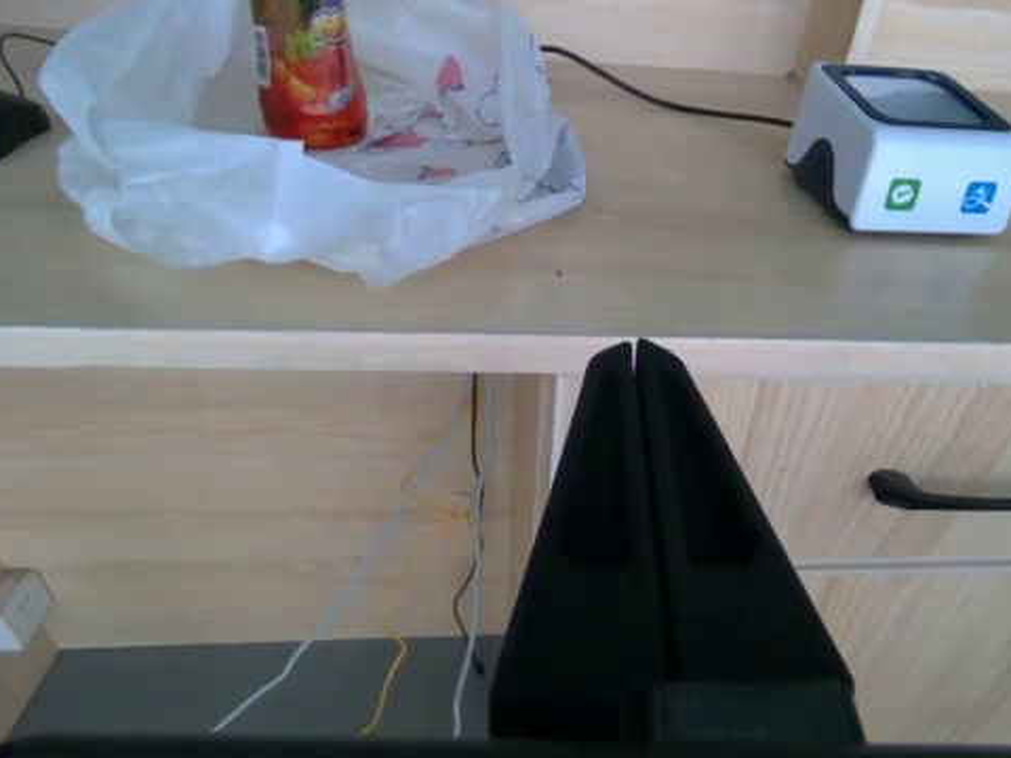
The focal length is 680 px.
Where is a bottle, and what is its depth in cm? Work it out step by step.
Position in the image: (312, 91)
Endpoints: (257, 78), (357, 68)
Size in pixels = √((357 − 257)² + (78 − 68)²) = 100 px
True size ≈ 5.9 cm
Depth = focal length × true size ÷ size in pixels = 680 × 5.9 ÷ 100 = 40.1 cm
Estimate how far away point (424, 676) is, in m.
1.110
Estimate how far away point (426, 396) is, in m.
0.865
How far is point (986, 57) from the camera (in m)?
0.635
